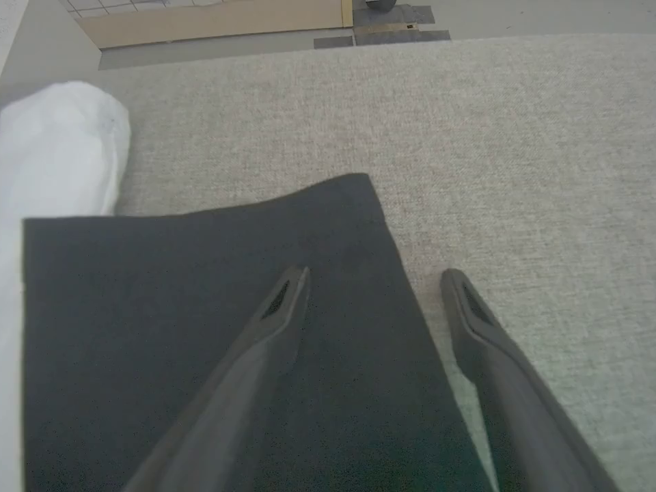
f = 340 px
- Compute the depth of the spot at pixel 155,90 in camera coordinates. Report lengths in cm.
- 14.5 cm
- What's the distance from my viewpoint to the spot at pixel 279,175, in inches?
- 4.7 in
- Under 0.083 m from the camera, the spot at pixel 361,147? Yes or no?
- No
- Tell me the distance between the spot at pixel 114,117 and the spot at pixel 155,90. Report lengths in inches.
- 1.2 in
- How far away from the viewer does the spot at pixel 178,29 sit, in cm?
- 61.8 cm
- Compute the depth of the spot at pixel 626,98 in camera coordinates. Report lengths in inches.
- 4.7 in
